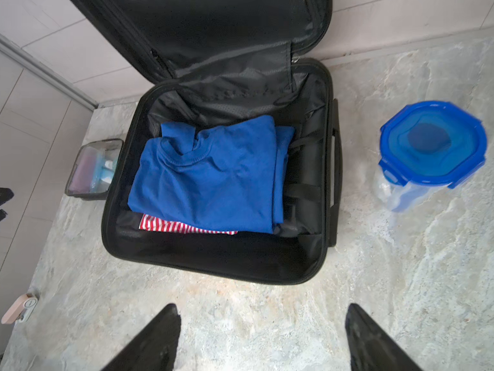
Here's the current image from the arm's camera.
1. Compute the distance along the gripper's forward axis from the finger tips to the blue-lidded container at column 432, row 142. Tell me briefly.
0.157 metres along the approach axis.
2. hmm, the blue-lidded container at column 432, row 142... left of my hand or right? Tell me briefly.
It's right for the blue-lidded container at column 432, row 142.
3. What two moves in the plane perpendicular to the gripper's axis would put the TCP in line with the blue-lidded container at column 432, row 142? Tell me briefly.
The gripper should go 0.184 metres right and 0.031 metres up.
